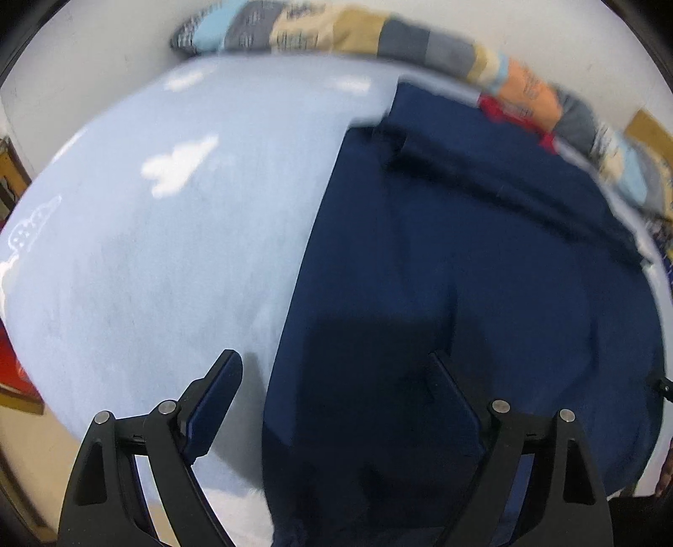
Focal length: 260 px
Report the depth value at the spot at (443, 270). 15.0 centimetres
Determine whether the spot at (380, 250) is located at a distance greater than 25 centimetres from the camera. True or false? false
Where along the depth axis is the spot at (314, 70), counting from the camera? 36.9 centimetres
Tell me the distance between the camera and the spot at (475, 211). 17.4 centimetres
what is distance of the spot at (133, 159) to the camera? 21.3 centimetres
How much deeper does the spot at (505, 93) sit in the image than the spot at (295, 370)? 27.9 centimetres
